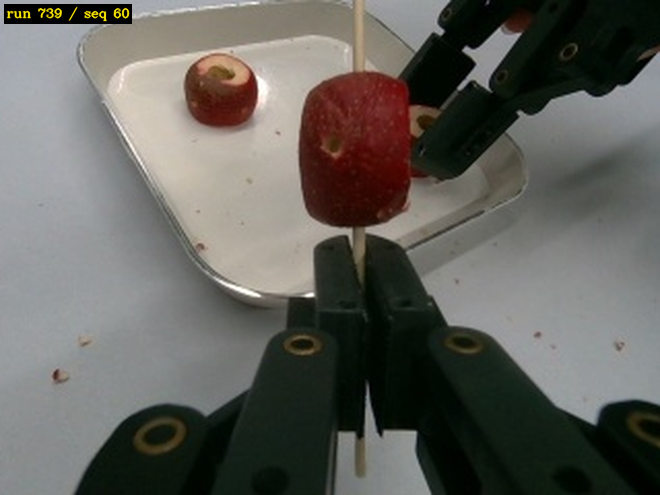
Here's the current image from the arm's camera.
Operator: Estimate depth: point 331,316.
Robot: Roughly 74 mm.
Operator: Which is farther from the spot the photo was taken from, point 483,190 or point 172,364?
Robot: Point 483,190.
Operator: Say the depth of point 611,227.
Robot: Roughly 213 mm.
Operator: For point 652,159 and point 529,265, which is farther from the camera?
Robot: Point 652,159.
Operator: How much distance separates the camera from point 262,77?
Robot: Roughly 209 mm.
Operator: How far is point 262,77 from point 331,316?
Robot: Roughly 167 mm.
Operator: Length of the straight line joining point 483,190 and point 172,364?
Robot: Roughly 148 mm.
